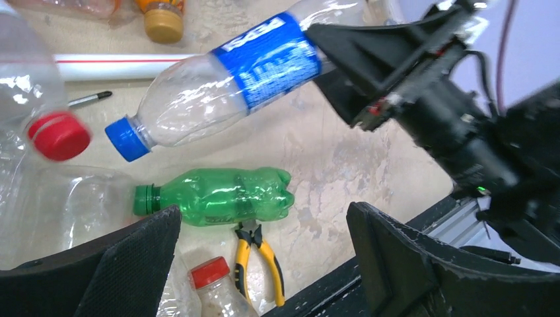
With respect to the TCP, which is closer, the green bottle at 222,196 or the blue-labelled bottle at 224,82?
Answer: the blue-labelled bottle
